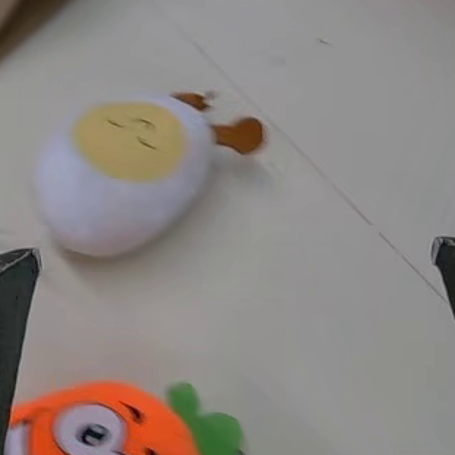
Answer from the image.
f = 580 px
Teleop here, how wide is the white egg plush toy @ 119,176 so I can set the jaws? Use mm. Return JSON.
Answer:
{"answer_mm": 60}
